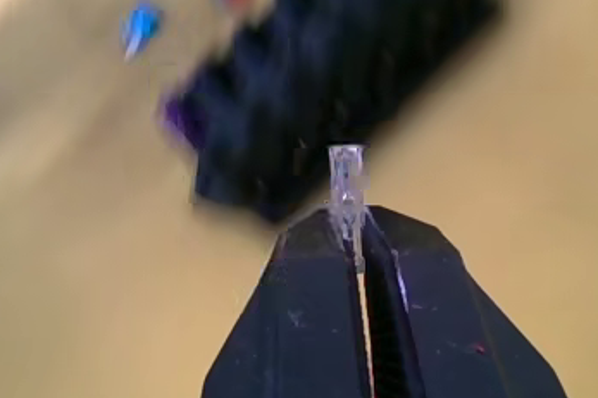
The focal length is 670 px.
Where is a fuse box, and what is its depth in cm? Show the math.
Position in the image: (331, 55)
Edges: (272, 5), (384, 121)
Size in pixels = √((384 - 272)² + (121 - 5)²) = 161 px
True size ≈ 5.1 cm
Distance = focal length × true size / size in pixels = 670 × 5.1 / 161 = 21.2 cm
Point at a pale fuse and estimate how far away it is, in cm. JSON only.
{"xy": [347, 178], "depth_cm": 10.0}
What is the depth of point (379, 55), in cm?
19.8
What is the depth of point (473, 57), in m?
0.201
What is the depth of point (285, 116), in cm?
19.7
